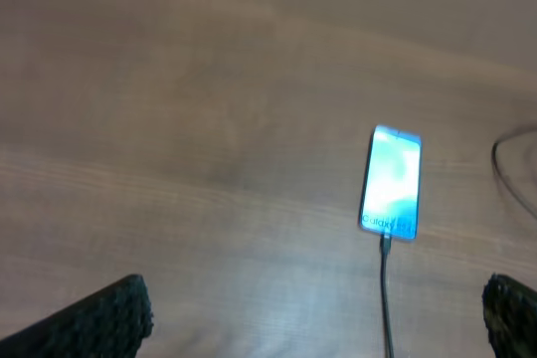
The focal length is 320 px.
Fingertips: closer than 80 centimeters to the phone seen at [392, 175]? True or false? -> True
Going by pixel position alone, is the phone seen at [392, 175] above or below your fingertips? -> Above
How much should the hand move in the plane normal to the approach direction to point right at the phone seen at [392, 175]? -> 11.6 centimeters right, 11.9 centimeters down
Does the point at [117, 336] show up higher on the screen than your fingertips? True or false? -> False
